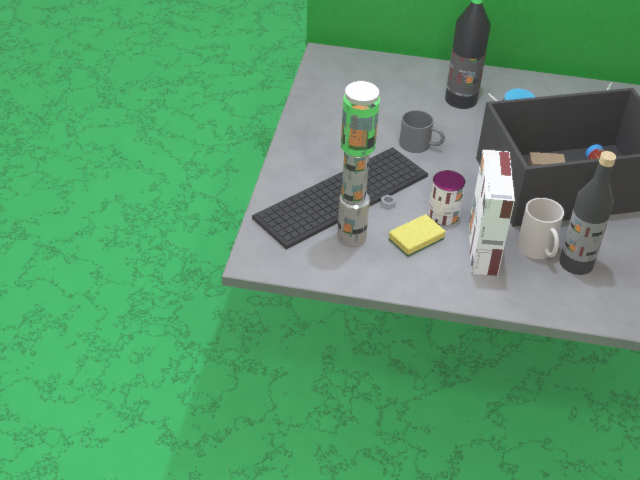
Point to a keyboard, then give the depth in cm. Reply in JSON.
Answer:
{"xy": [324, 195], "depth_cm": 227.7}

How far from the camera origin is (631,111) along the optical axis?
238.4 centimetres

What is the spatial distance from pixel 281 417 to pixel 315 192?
671 mm

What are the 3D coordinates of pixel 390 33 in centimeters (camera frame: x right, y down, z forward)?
(20.1, -58.8, 276.8)

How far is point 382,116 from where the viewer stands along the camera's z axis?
2.548m

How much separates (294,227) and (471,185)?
0.465 meters

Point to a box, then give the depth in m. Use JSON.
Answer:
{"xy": [491, 212], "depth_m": 2.002}

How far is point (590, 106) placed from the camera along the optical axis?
2.382 metres

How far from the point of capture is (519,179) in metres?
2.171

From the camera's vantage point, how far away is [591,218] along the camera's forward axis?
2.025 metres

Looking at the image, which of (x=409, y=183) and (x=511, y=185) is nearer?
(x=511, y=185)

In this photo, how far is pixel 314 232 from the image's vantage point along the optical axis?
2.191 meters

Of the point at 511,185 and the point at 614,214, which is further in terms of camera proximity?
the point at 614,214

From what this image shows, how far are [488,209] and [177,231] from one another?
4.545ft

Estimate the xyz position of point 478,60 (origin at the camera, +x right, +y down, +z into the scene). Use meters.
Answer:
(0.406, -0.460, 2.490)

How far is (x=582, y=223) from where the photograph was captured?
2.044 metres

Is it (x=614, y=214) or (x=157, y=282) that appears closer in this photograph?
(x=614, y=214)

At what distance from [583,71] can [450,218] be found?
0.802 metres

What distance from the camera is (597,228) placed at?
2.043 meters
